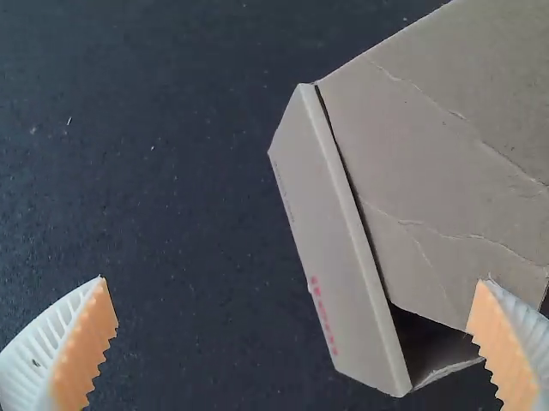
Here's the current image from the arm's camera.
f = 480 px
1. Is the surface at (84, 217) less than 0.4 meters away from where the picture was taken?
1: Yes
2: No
1
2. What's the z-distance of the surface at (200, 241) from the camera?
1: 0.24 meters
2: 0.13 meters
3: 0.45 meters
1
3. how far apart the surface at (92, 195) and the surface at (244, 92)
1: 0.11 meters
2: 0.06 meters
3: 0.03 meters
1
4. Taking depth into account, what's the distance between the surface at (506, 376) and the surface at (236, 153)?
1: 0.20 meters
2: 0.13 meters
1
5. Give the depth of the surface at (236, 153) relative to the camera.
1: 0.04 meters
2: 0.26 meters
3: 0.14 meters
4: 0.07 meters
2
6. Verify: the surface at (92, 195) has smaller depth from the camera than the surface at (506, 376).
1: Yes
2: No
2
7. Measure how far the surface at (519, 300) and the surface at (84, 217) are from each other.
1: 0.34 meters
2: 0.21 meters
2
